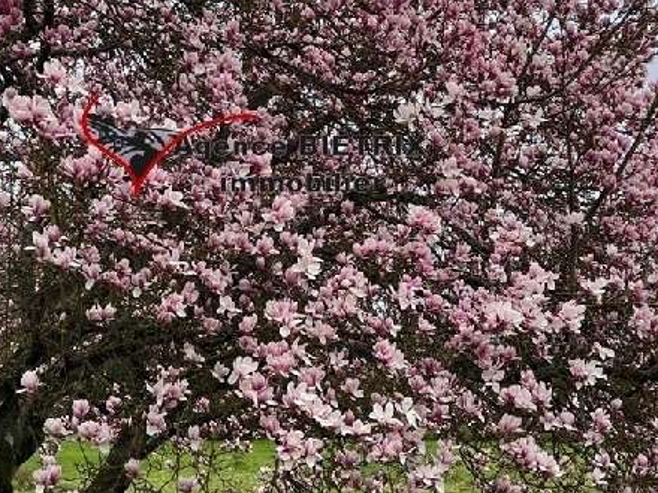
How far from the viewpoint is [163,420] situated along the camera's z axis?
6728mm

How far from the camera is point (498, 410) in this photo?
7246mm

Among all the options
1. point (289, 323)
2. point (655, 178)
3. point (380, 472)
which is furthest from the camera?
point (655, 178)

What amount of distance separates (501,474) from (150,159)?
4162 millimetres

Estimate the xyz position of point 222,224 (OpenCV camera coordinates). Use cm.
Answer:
(-79, -17, 714)

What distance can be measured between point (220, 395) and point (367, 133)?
2.85m

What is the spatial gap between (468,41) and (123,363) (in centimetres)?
430

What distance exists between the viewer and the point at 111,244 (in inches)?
269

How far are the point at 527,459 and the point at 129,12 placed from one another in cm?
516

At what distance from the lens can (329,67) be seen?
9031 mm

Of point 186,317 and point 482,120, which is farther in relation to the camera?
point 482,120

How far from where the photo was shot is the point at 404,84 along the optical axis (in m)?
8.34

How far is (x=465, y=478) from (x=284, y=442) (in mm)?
13110

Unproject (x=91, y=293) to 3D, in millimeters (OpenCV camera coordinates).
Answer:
(-1710, 334, 6958)

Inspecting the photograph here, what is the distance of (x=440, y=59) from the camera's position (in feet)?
28.2

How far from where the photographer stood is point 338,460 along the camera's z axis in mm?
7444

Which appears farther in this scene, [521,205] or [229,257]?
[521,205]

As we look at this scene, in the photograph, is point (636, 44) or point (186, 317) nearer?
point (186, 317)

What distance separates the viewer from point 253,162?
7.08m

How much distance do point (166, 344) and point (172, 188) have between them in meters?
1.43

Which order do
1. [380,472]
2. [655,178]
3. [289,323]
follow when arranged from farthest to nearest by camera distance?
[655,178]
[380,472]
[289,323]

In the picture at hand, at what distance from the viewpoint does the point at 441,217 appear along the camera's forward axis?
8.34 m

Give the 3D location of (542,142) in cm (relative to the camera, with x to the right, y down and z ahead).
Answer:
(215, -107, 996)
